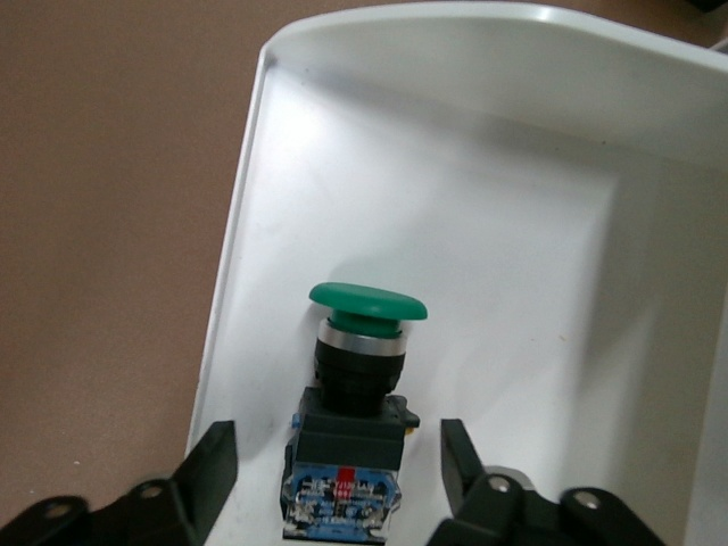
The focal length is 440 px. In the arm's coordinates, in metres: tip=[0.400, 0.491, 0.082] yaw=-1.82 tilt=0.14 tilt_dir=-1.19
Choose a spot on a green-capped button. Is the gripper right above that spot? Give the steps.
Green-capped button: pixel (352, 386)
Spot straight below the gripper: (337, 435)
Gap right in the picture ≈ 0.004 m
Gap up in the picture ≈ 0.027 m
Picture right, in the arm's axes = (cos(yaw), sin(yaw)) = (cos(-1.82), sin(-1.82)) = (-0.247, -0.969)
Picture up, in the arm's axes = (-sin(yaw), cos(yaw)) = (0.969, -0.247)
Move = gap right × picture right + gap up × picture up = 0.004 × (-0.247, -0.969) + 0.027 × (0.969, -0.247) = (0.025, -0.011) m
Target = tip + move = (0.400, 0.491) + (0.025, -0.011) = (0.425, 0.480) m
Length of the move = √(0.025² + (-0.011)²) = 0.027 m
Lined up (within 0.02 m)? 0.027 ≥ 0.02, so no
